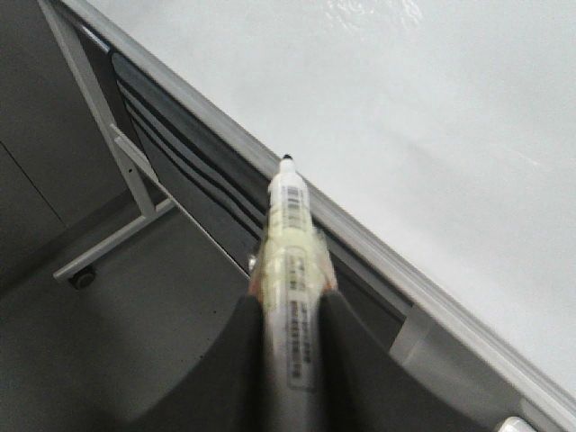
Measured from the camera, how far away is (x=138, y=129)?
70.8 centimetres

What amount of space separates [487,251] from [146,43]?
0.358 meters

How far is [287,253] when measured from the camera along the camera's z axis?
119 mm

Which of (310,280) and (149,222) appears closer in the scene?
(310,280)

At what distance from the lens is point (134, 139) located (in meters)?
0.810

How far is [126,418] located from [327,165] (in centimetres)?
94.1

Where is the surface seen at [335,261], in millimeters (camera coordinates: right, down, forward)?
(46, 58, 462)

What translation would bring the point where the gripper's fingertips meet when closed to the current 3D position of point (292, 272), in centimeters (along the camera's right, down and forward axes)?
(0.0, -1.5, -0.4)

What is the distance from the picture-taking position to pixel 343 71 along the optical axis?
30.6 centimetres

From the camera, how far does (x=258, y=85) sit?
1.157 ft

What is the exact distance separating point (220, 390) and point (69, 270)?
1.212 meters

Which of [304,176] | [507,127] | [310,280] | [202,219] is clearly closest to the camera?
[310,280]

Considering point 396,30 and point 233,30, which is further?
point 233,30

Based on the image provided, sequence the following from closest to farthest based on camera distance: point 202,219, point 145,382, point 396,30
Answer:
point 396,30
point 202,219
point 145,382

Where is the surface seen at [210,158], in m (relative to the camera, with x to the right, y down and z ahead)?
(-0.100, -0.058, 0.539)

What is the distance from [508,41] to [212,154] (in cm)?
36.0

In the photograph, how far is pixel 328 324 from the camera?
0.096m

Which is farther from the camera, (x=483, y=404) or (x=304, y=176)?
(x=483, y=404)

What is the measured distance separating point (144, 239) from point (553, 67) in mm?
1188

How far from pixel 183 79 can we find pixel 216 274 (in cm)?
86.1

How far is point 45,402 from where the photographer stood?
1030 millimetres

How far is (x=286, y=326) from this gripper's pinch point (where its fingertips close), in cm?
1.9

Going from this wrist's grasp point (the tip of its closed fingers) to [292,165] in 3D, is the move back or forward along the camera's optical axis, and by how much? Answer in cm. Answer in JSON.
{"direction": "forward", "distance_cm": 4.4}

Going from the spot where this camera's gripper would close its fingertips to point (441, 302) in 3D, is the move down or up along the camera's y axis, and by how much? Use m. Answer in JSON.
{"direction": "down", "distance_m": 0.030}

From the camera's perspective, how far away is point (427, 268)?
29.0 cm

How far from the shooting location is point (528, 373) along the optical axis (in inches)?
10.25

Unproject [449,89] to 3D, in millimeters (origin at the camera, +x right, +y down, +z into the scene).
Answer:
(94, -69, 263)
